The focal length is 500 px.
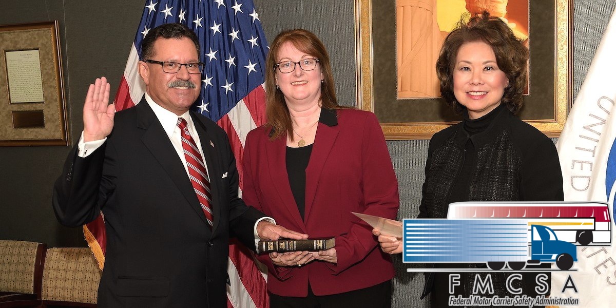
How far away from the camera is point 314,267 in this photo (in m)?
2.58

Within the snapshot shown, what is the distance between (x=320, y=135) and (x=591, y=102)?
1.61 m

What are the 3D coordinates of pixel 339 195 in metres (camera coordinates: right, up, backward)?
(0.16, -0.22, -2.60)

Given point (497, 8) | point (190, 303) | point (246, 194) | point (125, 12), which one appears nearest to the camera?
point (190, 303)

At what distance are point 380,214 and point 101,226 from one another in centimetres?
217

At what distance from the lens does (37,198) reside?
4.79 m

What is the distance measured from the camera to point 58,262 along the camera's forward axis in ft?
14.3

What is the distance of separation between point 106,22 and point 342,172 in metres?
3.06

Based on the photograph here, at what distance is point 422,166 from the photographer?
12.6 feet

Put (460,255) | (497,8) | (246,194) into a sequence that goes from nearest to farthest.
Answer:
1. (460,255)
2. (246,194)
3. (497,8)

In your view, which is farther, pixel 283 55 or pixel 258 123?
pixel 258 123

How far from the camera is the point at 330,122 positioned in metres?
2.71

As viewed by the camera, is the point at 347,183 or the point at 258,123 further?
the point at 258,123

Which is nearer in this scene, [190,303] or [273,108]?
[190,303]

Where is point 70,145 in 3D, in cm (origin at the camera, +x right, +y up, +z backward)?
(-222, 8, -466)

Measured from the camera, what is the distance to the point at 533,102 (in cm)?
351

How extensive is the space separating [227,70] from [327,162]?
5.26 feet

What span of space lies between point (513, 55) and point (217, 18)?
2457 mm

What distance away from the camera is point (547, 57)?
347 centimetres

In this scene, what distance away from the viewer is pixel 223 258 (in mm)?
2604

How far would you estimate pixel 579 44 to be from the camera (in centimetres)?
344

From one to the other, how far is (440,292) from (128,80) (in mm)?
2822

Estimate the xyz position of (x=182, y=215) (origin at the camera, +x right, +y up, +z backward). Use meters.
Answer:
(-0.61, -0.30, -2.42)
